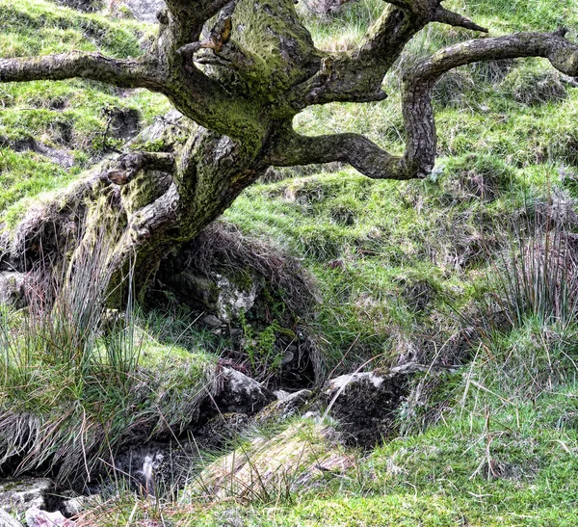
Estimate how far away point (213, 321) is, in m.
11.59
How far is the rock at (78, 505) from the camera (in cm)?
760.9
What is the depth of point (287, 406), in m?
9.43
